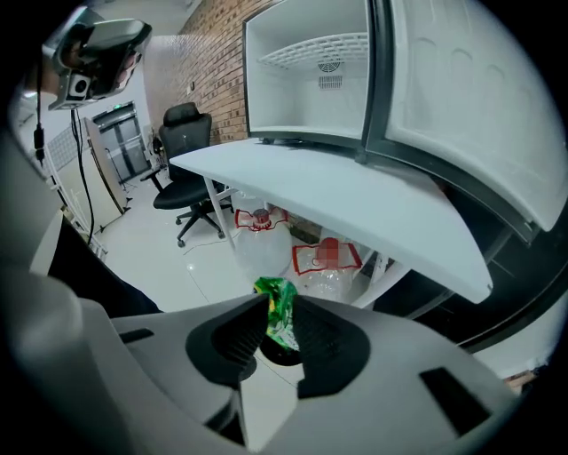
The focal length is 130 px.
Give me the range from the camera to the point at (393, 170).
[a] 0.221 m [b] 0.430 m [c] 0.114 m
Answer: [a] 0.221 m
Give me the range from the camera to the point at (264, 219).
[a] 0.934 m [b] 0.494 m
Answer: [b] 0.494 m
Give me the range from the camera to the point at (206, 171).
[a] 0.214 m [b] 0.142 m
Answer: [a] 0.214 m
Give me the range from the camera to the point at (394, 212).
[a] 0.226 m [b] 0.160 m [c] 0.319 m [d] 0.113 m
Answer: [d] 0.113 m
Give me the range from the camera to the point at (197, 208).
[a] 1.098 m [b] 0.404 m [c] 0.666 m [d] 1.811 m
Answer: [a] 1.098 m
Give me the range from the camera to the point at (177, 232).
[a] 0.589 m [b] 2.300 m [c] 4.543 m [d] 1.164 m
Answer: [d] 1.164 m
